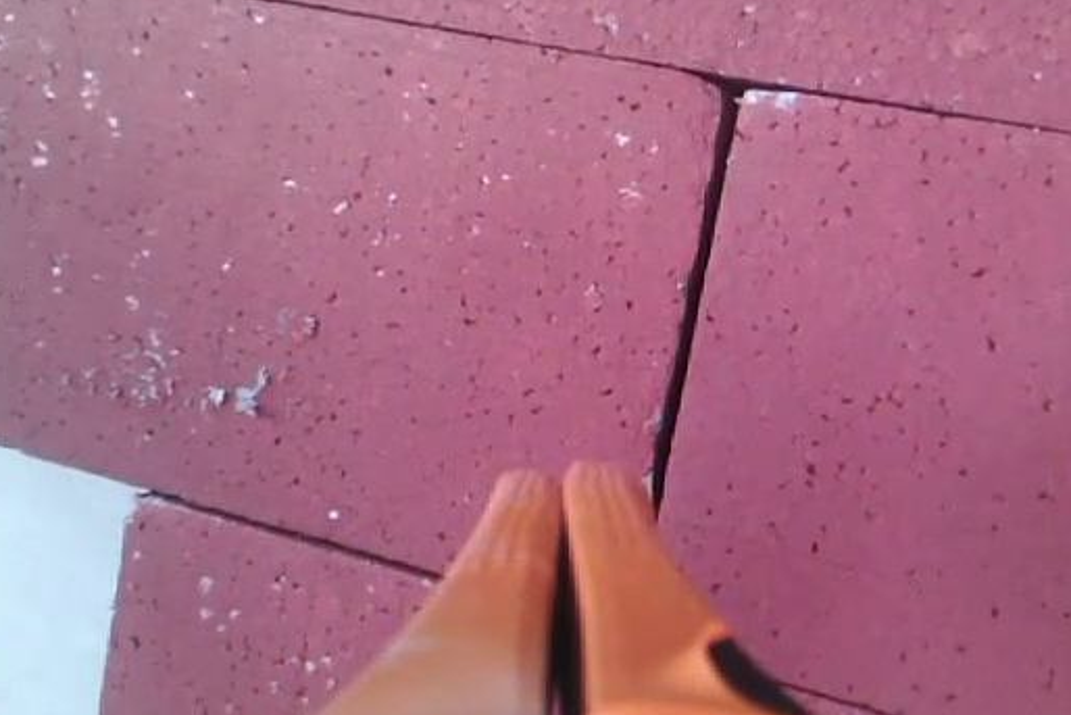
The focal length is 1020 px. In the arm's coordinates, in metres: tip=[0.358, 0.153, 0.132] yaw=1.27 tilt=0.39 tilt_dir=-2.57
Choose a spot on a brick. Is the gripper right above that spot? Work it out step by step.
Brick: at (957, 451)
Going straight down, the gripper lands at: (702, 373)
Error right in the picture ~ 0.051 m
Error up in the picture ~ -0.011 m
Picture right, in the arm's axes = (cos(yaw), sin(yaw)) = (cos(1.27), sin(1.27)) = (0.296, 0.955)
Picture up, in the arm's axes = (-sin(yaw), cos(yaw)) = (-0.955, 0.296)
Move = error right * picture right + error up * picture up = 0.051 * (0.296, 0.955) + (-0.011) * (-0.955, 0.296) = (0.026, 0.045) m
New position = tip + move = (0.358, 0.153) + (0.026, 0.045) = (0.384, 0.198) m
Length of the move = sqrt(0.026**2 + 0.045**2) = 0.052 m
Lined up (within 0.02 m)? 0.052 >= 0.02, so no
